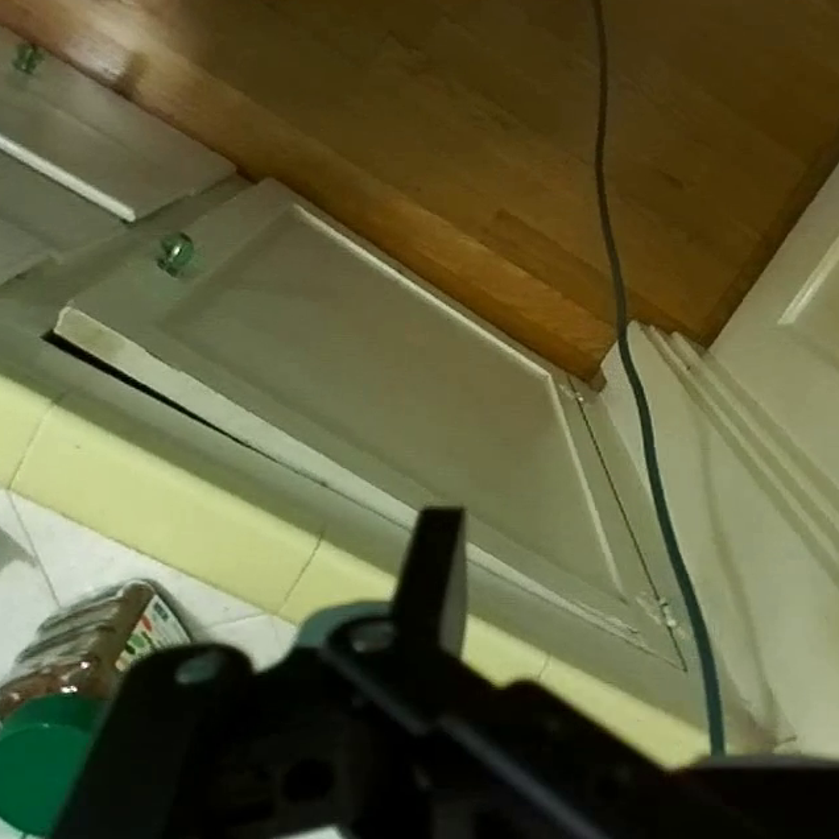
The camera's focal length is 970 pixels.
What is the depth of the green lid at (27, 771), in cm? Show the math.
Physical size ≈ 6.1 cm
Edge pixels: (5, 819), (65, 694)
Size in pixels = √((65 - 5)² + (819 - 694)²) = 139 px
Distance from the camera = focal length × physical size / size in pixels = 970 × 6.1 / 139 = 42.6 cm
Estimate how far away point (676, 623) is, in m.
0.776
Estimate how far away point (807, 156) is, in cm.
137.0
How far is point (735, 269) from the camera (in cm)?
141.5
